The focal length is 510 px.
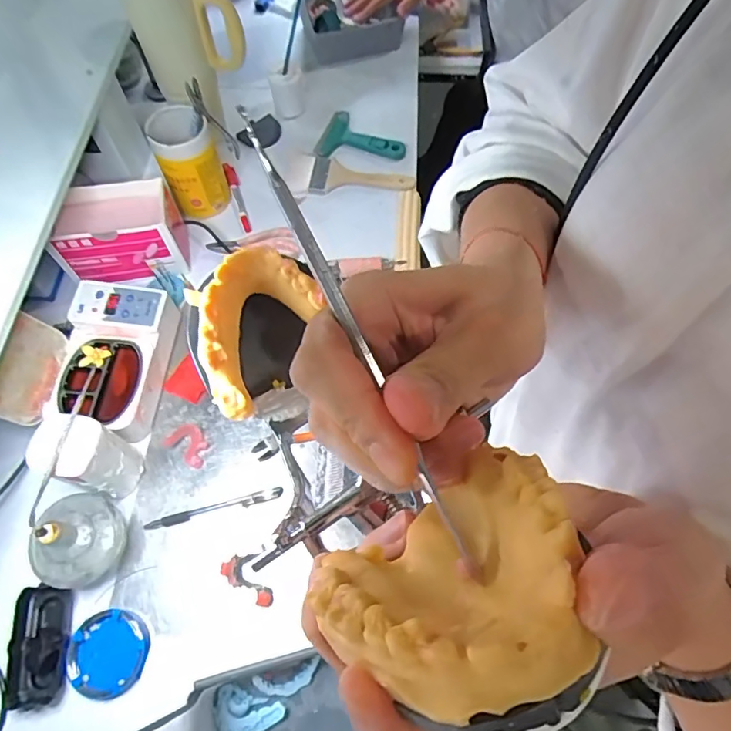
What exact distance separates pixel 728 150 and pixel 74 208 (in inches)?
28.17

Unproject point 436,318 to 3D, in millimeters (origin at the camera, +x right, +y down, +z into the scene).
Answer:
(25, -16, 179)

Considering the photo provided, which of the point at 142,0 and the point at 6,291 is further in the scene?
the point at 142,0

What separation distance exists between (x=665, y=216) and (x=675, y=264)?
0.068ft

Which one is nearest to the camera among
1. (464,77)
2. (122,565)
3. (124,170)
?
(122,565)

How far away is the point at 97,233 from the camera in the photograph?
62.7cm

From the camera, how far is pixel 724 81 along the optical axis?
19.8cm

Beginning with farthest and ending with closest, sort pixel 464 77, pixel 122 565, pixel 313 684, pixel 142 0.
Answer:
pixel 464 77 > pixel 142 0 > pixel 122 565 > pixel 313 684

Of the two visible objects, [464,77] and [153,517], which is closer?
[153,517]

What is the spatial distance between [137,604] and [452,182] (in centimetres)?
53.5

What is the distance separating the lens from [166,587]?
55.4 centimetres

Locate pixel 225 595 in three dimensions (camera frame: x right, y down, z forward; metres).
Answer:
(-0.149, 0.245, 0.541)

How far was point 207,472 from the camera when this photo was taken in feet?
1.977

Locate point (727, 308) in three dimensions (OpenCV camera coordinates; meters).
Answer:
(0.140, -0.022, 0.196)

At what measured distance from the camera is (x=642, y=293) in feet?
0.726

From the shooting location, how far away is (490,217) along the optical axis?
0.314m

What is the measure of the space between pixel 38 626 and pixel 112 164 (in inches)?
24.53

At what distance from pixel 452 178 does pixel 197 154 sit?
0.473 m

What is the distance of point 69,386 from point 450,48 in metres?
1.080

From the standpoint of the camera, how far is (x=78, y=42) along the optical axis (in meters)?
0.654

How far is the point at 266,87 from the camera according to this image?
89.6 cm

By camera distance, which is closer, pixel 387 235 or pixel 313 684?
pixel 313 684

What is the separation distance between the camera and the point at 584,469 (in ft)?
0.920
